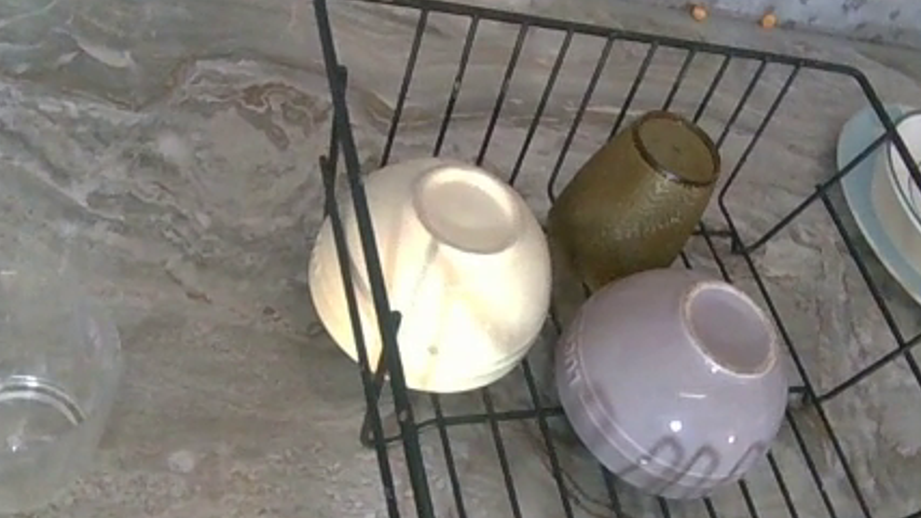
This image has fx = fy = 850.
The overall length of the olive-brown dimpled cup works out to 9.7 centimetres.
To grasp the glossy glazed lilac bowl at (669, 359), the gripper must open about 10.1 centimetres.
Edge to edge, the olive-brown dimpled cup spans 6.6 centimetres.
